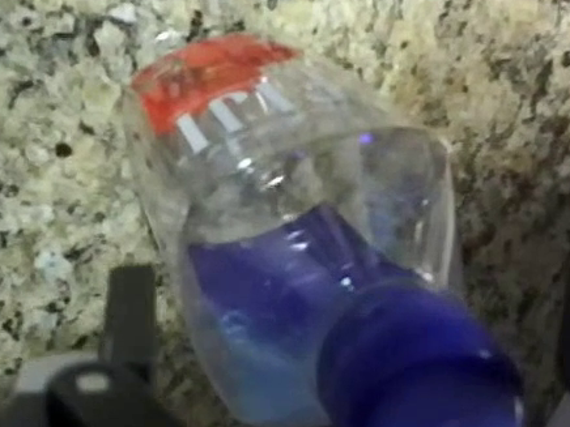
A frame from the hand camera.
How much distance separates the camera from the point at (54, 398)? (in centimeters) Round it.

12 centimeters

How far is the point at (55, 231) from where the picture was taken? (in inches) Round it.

12 inches

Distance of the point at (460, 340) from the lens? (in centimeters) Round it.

15 centimeters

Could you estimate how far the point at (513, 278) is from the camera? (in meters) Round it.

0.37 meters

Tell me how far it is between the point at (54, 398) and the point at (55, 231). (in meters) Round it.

0.20 meters

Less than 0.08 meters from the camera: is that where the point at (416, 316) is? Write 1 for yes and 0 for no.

0

